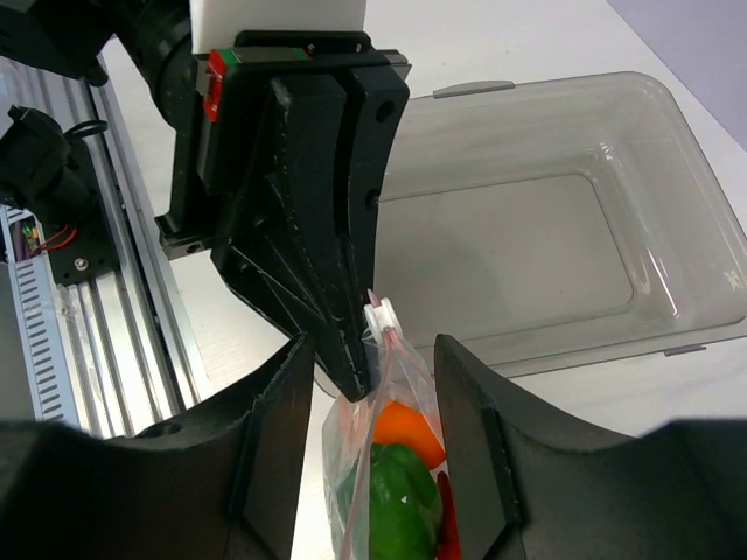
Is it more than 10 cm in a straight line from the gripper's fingertips to the orange fruit seen at [400, 425]?
A) No
B) Yes

B) Yes

In the camera view, which horizontal direction from the green pepper seen at [405, 510] is the gripper in?
A) left
B) right

A) left

For the orange fruit seen at [400, 425] to reach the green pepper seen at [405, 510], which vertical direction in the image does it need to move?
A) down
B) up

A) down

